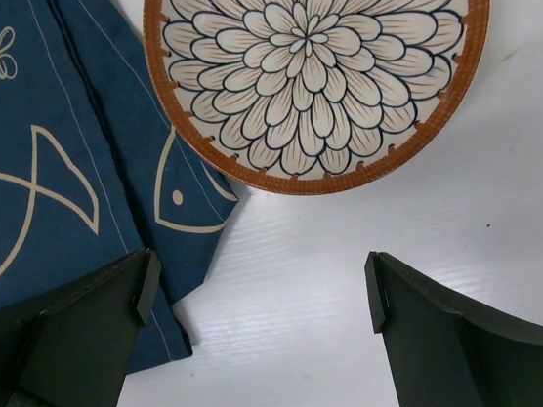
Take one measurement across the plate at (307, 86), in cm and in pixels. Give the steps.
Physical size ≈ 19.4 cm
Edge pixels: (155, 86), (467, 86)
Apparent size = 467 − 155 = 312 px
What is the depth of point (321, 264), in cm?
29.1
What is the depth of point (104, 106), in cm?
29.7
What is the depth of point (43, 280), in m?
0.334
